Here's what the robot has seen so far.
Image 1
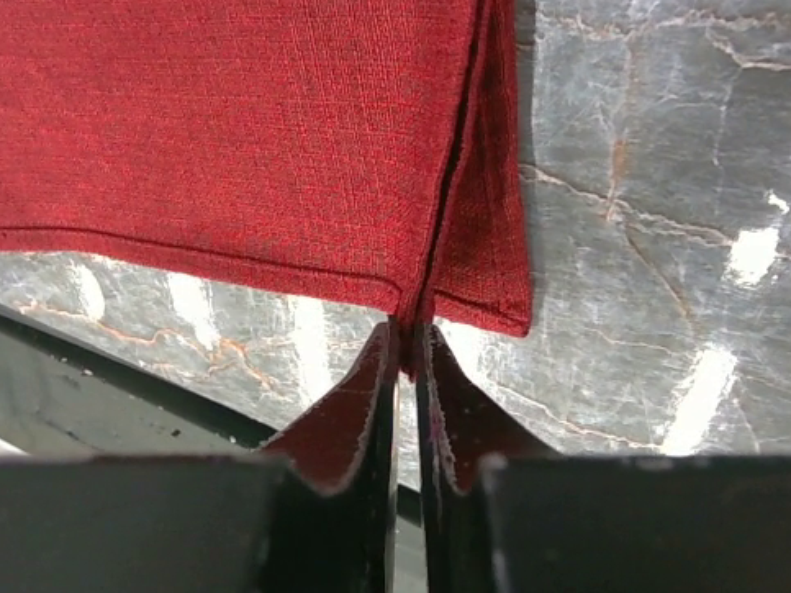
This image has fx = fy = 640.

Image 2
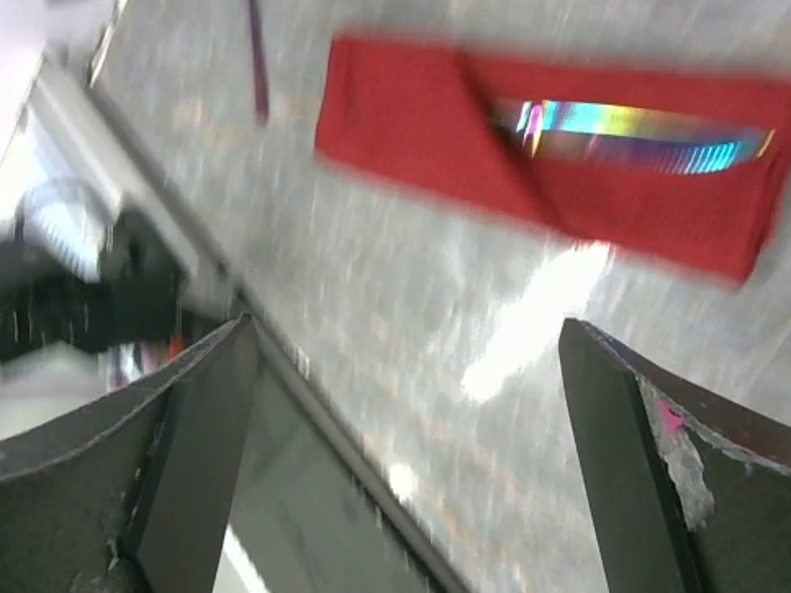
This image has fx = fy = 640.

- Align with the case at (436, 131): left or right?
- right
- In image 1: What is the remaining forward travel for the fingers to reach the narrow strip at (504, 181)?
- 2.9 cm
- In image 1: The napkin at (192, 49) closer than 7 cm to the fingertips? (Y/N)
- N
